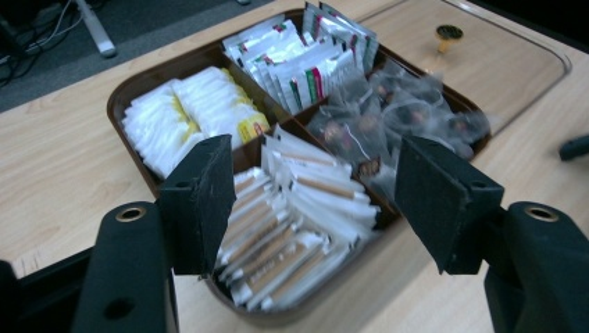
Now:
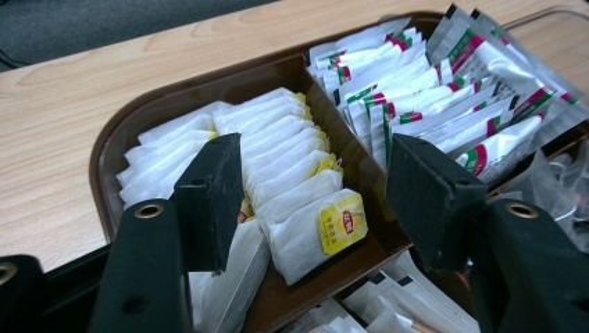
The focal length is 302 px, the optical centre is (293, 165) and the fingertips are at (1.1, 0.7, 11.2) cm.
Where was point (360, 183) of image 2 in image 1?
[265, 110]
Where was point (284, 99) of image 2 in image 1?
[214, 72]
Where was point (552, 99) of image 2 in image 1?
[358, 39]
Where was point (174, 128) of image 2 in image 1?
[150, 96]
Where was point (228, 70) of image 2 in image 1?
[174, 59]
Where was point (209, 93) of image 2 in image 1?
[167, 74]
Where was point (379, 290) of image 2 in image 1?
[268, 147]
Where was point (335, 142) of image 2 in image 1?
[249, 91]
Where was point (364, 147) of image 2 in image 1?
[264, 89]
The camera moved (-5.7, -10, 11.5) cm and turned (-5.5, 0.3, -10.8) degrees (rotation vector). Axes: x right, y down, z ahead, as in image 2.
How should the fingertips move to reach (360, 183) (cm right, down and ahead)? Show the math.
Same point in image 1: (265, 110)
Lens distortion: small
Without the rotation = (265, 110) rotated by (5.5, -0.3, 10.8) degrees = (277, 75)
Disparity in y = 75 - 183 = -108 px
Pixels from centre = 75 - 165 = -90 px
Depth = (focal length × move down - pixels from centre × move ahead) / disparity = (302 × (-10) - (-90) × 11.5) / (-108) = (-3020 - (-1035)) / (-108) = -1985 / (-108) = 18.4 cm
Right of the camera = (x - centre x) × depth / focal length = (360 - 293) × 18.4 / 302 = 4.1 cm
Down from the camera = (y - centre y) × depth / focal length = (183 - 165) × 18.4 / 302 = 1.1 cm
From the fingertips = (right, down, depth) - fingertips = (4.1, 1.1, 18.4) - (1.1, 0.7, 11.2) = (3.0, 0.4, 7.2) cm
Between the fingers? no
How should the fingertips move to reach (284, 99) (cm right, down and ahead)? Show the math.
Same point in image 1: (214, 72)
Lens distortion: small
Without the rotation = (214, 72) rotated by (5.5, -0.3, 10.8) degrees = (232, 25)
Disparity in y = 25 - 99 = -74 px
Pixels from centre = 25 - 165 = -140 px
Depth = (focal length × move down - pixels from centre × move ahead) / disparity = (302 × (-10) - (-140) × 11.5) / (-74) = (-3020 - (-1610)) / (-74) = -1410 / (-74) = 19.1 cm
Right of the camera = (x - centre x) × depth / focal length = (284 - 293) × 19.1 / 302 = -0.6 cm
Down from the camera = (y - centre y) × depth / focal length = (99 - 165) × 19.1 / 302 = -4.2 cm
From the fingertips = (right, down, depth) - fingertips = (-0.6, -4.2, 19.1) - (1.1, 0.7, 11.2) = (-1.7, -4.9, 7.9) cm
Between the fingers? no
